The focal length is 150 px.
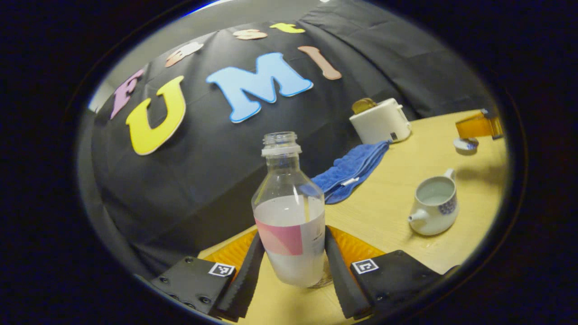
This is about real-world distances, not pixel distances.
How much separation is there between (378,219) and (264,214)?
0.823ft

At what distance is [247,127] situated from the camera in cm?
46.4

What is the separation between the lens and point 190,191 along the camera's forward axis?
408mm

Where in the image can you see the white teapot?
(435,204)

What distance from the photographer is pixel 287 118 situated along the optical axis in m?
0.50

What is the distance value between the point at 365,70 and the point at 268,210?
1096 millimetres

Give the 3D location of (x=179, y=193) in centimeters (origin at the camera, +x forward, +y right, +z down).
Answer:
(39.4, -38.7, 11.3)

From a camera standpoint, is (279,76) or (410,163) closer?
(410,163)

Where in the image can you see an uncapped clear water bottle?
(289, 212)

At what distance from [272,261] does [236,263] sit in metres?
0.05

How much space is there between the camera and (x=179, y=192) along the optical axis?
0.39 m

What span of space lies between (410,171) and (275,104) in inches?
20.13

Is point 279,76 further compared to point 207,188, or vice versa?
point 279,76

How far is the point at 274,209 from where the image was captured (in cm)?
9.5

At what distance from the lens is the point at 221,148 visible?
441mm

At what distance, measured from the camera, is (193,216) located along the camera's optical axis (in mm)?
408

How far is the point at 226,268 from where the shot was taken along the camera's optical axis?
0.06m

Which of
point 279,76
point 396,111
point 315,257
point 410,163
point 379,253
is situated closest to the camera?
point 379,253

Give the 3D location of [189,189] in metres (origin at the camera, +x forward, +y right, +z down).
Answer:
(0.407, -0.342, 0.095)
